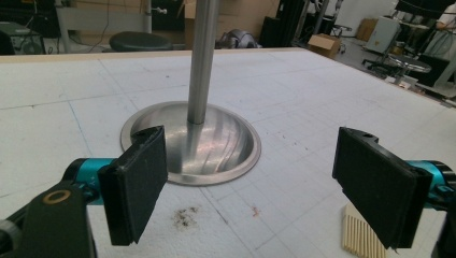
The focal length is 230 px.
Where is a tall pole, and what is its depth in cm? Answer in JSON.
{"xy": [207, 17], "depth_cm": 19.2}
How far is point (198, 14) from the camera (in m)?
0.19
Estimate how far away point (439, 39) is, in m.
2.97
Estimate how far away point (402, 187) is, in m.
0.07
